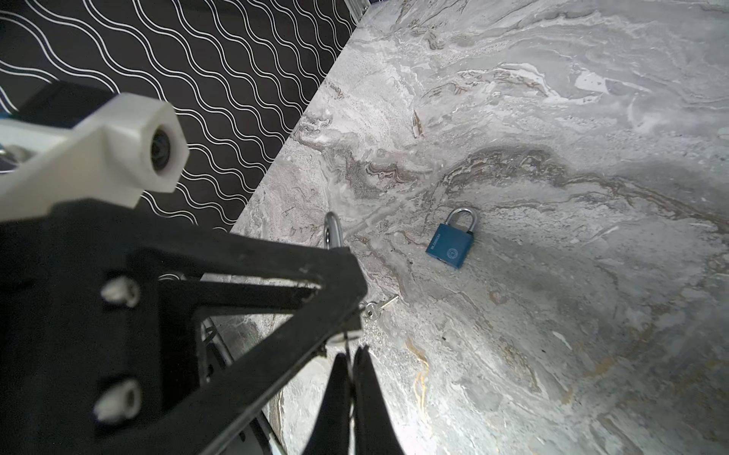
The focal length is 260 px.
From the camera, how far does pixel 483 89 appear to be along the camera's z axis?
33.2 cm

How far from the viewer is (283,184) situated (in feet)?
1.595

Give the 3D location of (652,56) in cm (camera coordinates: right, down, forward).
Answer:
(28.9, -14.8, 24.5)

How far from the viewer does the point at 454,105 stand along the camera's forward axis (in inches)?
13.63

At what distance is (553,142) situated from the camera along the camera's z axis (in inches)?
10.29

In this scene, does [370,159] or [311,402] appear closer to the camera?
[311,402]

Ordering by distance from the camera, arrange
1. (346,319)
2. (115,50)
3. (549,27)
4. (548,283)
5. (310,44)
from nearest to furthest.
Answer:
1. (346,319)
2. (548,283)
3. (549,27)
4. (115,50)
5. (310,44)

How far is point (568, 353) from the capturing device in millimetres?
194

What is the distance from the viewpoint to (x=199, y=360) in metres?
0.095

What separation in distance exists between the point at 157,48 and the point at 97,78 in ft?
0.317

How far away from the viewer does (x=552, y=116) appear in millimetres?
272

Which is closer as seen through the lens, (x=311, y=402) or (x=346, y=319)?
(x=346, y=319)

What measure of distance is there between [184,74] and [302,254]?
52.2cm

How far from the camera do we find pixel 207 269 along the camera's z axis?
0.073 m

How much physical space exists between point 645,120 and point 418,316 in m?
0.264

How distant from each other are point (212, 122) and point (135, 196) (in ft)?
1.494

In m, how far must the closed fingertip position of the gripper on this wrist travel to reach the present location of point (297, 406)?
0.256

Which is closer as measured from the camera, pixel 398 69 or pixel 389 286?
pixel 389 286

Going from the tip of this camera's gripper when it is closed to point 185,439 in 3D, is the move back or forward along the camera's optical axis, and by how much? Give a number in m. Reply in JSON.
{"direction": "back", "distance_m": 0.045}

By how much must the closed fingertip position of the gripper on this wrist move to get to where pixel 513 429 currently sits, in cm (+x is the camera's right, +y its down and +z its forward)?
(12.5, 9.9, 9.9)

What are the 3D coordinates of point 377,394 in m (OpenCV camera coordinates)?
(0.007, 0.046, 0.071)

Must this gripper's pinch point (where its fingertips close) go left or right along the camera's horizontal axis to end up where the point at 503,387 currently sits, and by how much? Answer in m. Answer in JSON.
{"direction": "right", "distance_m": 0.124}

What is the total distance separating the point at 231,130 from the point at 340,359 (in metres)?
0.548

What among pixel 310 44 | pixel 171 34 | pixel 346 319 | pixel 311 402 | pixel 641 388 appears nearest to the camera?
pixel 346 319

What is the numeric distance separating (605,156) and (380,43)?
42.4cm

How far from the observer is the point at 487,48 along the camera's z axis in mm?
355

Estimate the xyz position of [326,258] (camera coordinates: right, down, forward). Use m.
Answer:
(-0.009, 0.012, 0.085)
